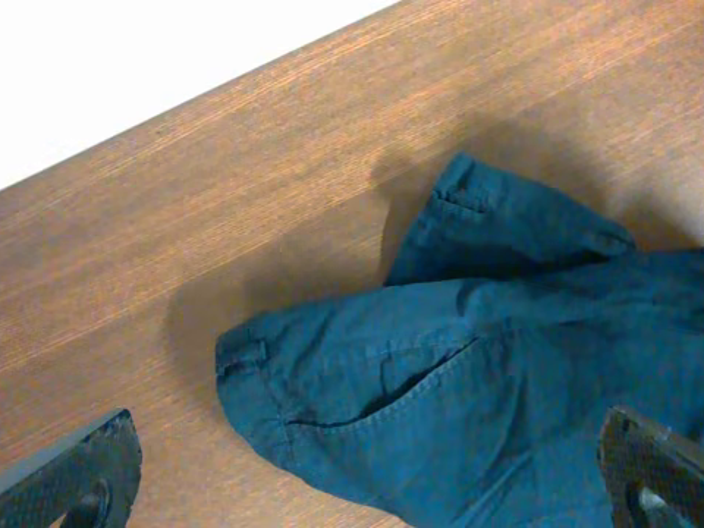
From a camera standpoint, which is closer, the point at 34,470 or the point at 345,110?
the point at 34,470

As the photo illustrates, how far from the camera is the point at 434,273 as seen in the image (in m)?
0.38

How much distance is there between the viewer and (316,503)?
0.37 m

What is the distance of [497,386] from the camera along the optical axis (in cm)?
32.8

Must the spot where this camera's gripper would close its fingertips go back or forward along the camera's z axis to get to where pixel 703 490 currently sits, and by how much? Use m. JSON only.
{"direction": "back", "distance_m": 0.031}

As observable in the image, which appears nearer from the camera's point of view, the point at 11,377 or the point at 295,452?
the point at 295,452

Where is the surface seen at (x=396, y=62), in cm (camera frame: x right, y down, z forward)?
(4.1, -18.3, 43.1)

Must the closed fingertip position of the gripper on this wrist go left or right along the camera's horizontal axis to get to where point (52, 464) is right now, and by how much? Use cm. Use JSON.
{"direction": "left", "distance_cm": 4.8}

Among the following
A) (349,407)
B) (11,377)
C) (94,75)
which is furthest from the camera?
(11,377)

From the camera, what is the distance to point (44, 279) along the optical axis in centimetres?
40.8

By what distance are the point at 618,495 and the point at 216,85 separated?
17.14 inches

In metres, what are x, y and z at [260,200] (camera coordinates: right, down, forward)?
(-0.078, -0.055, 0.414)

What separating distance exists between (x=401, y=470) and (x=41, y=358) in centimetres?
30.3

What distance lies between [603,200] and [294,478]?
35.0 cm

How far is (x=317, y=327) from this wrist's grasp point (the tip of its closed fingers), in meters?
0.23

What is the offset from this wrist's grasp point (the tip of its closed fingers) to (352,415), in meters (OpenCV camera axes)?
(-0.003, 0.069, 0.227)

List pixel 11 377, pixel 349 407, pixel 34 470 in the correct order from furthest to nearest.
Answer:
pixel 11 377 > pixel 349 407 > pixel 34 470

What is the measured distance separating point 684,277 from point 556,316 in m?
0.11

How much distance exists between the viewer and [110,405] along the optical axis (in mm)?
391

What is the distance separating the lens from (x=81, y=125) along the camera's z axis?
396 mm

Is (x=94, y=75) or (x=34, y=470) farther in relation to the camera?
(x=94, y=75)

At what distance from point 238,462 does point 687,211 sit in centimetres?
43.6

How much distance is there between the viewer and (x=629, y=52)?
0.43 m

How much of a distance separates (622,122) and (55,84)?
0.46m

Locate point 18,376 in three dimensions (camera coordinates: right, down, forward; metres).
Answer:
(-0.271, 0.091, 0.396)

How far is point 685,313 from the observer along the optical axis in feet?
1.12

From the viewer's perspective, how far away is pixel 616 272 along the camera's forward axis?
342 mm
